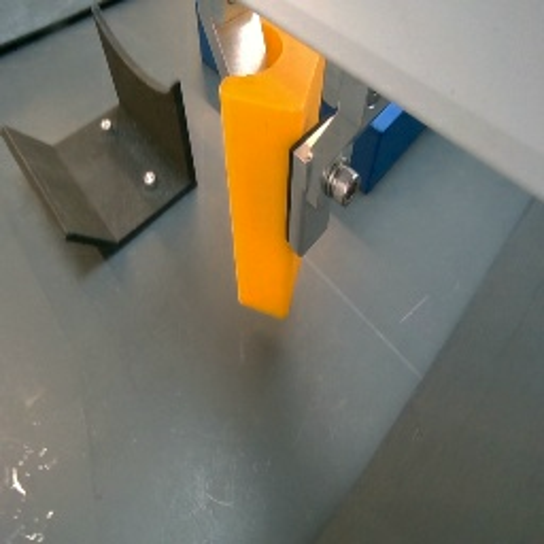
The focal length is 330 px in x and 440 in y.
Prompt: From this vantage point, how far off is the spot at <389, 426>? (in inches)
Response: 8 in

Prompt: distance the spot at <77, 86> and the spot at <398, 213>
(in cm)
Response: 34 cm

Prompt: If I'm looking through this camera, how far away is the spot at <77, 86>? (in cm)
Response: 36 cm

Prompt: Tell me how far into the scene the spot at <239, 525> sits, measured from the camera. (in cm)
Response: 18 cm

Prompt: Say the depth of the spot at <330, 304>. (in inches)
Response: 9 in

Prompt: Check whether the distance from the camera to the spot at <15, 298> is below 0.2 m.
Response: no

